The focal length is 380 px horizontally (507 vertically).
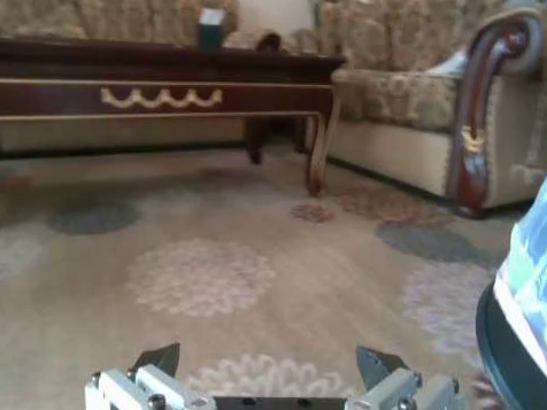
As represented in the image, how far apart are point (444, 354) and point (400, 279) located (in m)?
0.32

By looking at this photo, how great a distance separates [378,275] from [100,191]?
4.389 feet

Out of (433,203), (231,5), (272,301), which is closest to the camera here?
(272,301)

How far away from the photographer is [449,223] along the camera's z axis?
5.466ft

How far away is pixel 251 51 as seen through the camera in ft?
5.33

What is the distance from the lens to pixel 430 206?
1872 mm

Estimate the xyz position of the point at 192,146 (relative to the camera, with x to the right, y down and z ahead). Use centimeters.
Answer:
(-60.4, -32.4, 275.6)

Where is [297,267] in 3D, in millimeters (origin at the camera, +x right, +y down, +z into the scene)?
(73, 151, 1214)

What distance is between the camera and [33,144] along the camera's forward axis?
227.1cm

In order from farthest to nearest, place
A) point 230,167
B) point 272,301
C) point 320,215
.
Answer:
point 230,167 > point 320,215 > point 272,301

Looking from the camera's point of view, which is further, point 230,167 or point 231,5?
point 231,5

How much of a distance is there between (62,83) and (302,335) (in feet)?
3.46

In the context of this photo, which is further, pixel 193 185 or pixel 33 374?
pixel 193 185

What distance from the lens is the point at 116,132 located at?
2451mm

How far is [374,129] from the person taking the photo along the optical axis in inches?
86.45

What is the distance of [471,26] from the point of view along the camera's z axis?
235.3 cm

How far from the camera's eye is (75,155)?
2.41 m

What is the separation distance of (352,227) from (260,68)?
0.64 metres

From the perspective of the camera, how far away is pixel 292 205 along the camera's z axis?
175.9cm

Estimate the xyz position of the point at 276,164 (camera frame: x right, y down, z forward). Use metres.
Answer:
(0.013, -0.195, 2.467)

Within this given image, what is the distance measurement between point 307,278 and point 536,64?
1.11 metres

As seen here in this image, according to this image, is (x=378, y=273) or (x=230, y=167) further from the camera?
(x=230, y=167)

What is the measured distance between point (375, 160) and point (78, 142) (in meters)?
1.87
